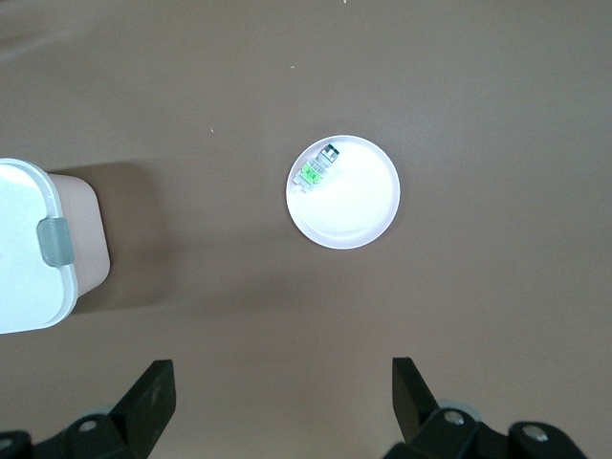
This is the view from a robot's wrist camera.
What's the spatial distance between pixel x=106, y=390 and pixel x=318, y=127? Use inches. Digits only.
24.4

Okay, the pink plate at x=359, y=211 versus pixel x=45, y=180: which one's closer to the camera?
pixel x=45, y=180

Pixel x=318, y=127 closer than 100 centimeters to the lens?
yes

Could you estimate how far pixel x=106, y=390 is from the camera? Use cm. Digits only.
68.9

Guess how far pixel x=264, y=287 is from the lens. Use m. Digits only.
0.644

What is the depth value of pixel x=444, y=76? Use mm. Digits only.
581

